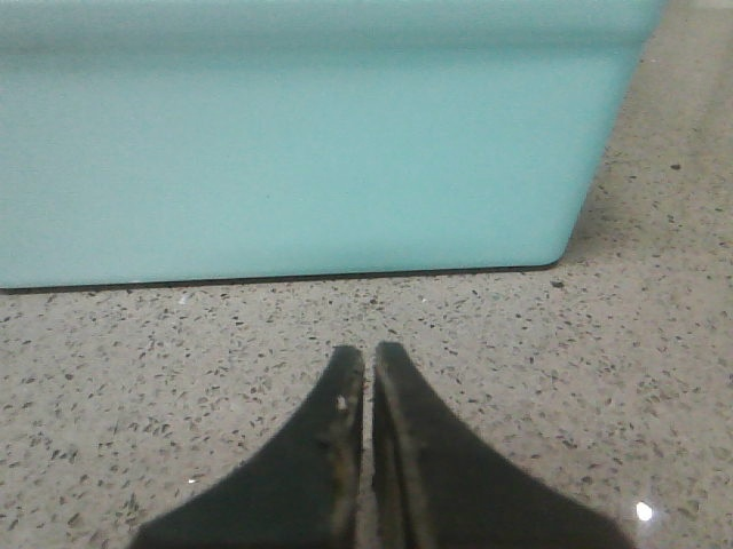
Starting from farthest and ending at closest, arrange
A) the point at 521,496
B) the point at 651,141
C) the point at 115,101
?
the point at 651,141 > the point at 115,101 > the point at 521,496

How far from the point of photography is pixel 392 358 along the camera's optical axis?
4.12 inches

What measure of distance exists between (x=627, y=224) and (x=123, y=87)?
210 millimetres

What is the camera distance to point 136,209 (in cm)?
18.7

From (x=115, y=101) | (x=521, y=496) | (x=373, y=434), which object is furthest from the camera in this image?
(x=115, y=101)

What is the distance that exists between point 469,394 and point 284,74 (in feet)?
0.36

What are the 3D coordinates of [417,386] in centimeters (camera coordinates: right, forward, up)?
(0.8, 9.3, -2.2)

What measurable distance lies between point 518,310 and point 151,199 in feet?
0.43

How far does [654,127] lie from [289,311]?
0.27m

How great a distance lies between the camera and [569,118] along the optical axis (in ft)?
0.58

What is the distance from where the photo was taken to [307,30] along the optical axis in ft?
0.50

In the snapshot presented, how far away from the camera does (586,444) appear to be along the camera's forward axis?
16.1 cm

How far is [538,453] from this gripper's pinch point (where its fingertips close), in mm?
69

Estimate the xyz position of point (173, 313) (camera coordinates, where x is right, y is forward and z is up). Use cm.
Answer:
(-6.9, 20.2, -2.2)

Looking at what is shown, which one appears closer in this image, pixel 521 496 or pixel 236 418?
pixel 521 496

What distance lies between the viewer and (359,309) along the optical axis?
0.20 metres

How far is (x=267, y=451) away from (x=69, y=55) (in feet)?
0.43

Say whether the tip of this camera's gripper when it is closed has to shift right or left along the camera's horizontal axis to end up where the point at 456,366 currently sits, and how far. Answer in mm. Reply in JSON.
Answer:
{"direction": "right", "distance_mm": 29}

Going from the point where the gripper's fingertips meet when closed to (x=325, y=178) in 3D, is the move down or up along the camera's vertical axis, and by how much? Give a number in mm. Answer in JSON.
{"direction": "up", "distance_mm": 57}

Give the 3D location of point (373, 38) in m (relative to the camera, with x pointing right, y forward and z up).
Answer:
(0.002, 0.157, 0.059)

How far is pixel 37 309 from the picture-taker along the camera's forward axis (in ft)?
0.66

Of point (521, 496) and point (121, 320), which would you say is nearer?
point (521, 496)

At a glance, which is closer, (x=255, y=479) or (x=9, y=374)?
(x=255, y=479)

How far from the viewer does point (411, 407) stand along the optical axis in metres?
0.09

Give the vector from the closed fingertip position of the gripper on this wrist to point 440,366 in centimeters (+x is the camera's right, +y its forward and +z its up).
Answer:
(2.4, 6.8, -0.4)

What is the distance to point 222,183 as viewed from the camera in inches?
7.20

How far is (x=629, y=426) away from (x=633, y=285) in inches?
2.76
